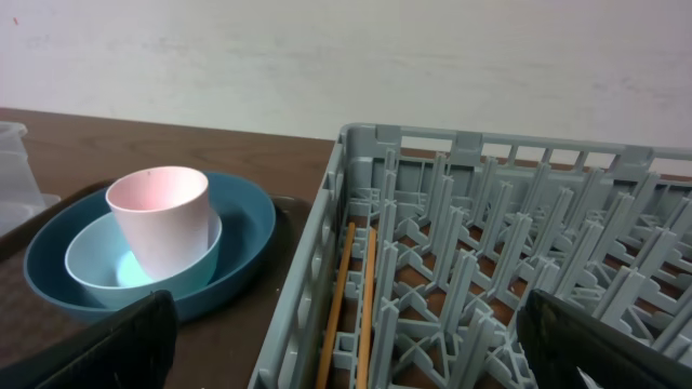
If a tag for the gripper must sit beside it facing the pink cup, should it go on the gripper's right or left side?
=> Left.
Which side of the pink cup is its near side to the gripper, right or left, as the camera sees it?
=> Right.
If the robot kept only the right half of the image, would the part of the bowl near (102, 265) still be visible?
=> No.
